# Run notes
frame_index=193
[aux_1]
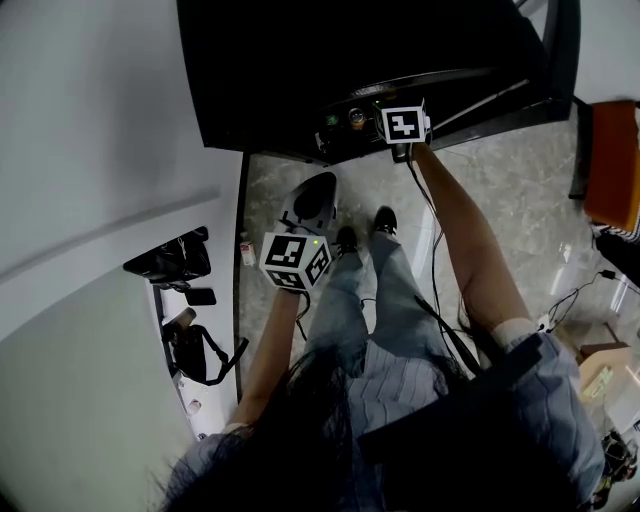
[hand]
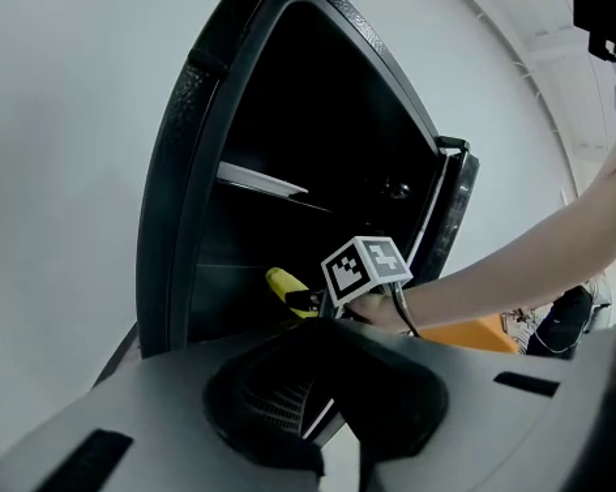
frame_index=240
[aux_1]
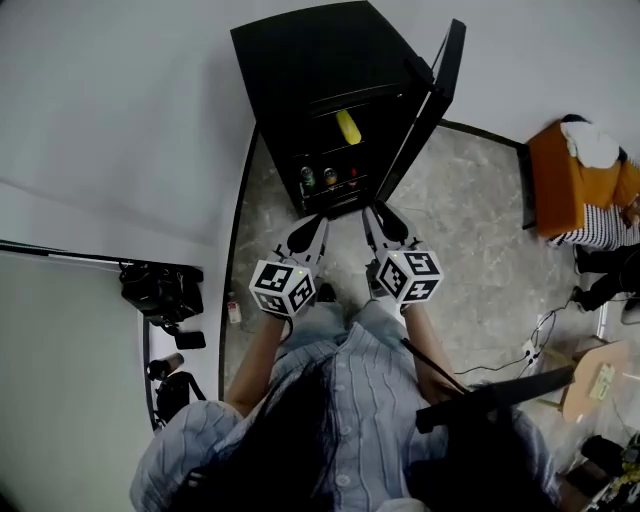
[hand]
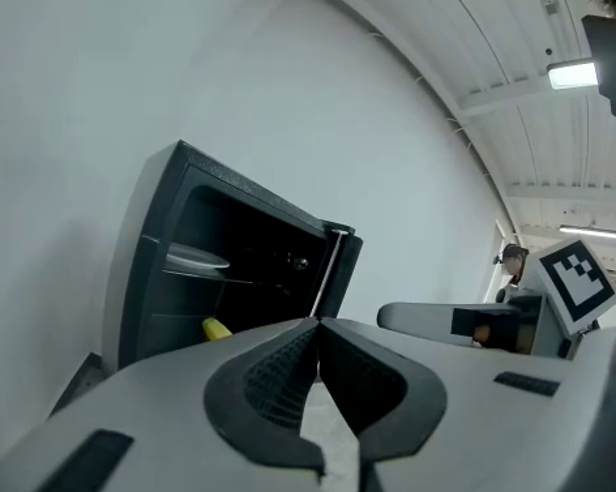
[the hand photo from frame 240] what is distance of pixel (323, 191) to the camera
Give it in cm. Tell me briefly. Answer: About 107.1 cm from the camera.
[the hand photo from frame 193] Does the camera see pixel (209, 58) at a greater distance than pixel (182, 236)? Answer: no
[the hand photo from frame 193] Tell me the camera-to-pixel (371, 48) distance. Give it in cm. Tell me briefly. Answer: I'd say 11.2 cm.
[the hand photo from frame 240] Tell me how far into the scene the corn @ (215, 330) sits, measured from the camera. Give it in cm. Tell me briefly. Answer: 47.0 cm or so.
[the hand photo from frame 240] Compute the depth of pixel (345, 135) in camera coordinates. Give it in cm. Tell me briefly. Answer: It's 106.2 cm away.
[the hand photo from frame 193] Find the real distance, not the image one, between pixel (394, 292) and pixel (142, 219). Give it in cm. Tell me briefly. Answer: My estimate is 25.1 cm.
